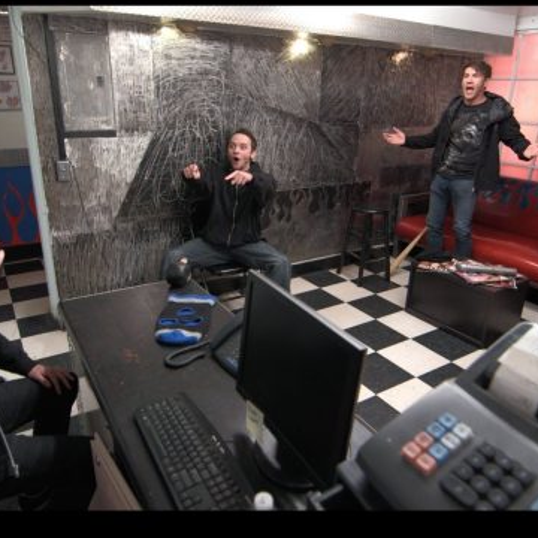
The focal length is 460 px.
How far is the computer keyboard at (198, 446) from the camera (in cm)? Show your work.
Edge pixels: (163, 398), (219, 510)
Actual size ~ 28.3 cm
Apparent size = sqrt((219 - 163)**2 + (510 - 398)**2) = 125 px
Depth = focal length * actual size / apparent size = 460 * 28.3 / 125 = 104.1 cm
